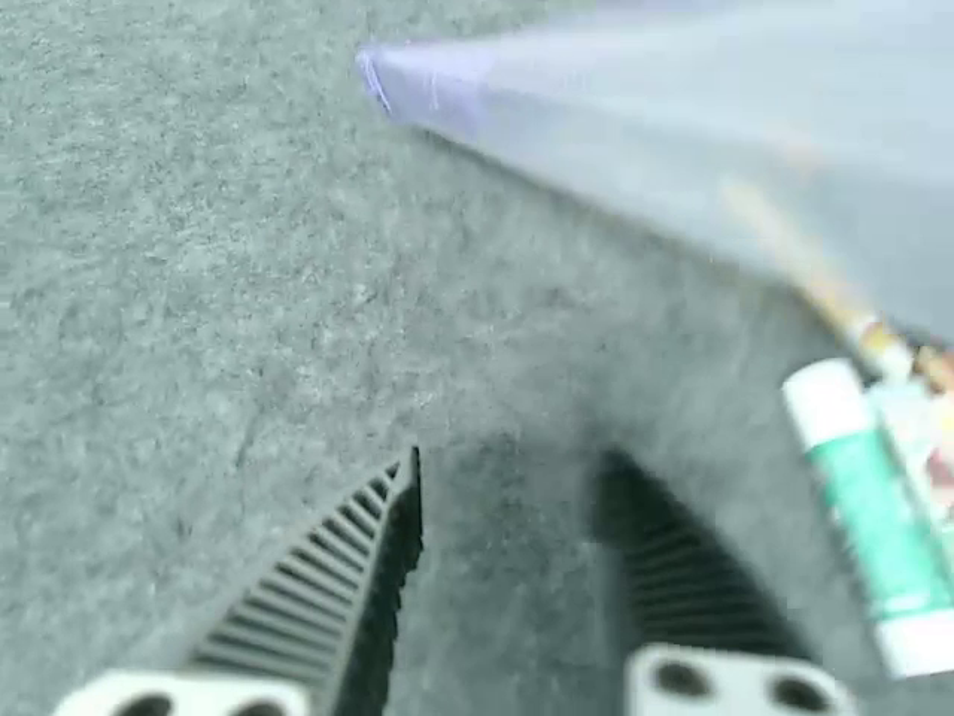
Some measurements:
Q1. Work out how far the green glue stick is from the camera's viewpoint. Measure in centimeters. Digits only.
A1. 17.2

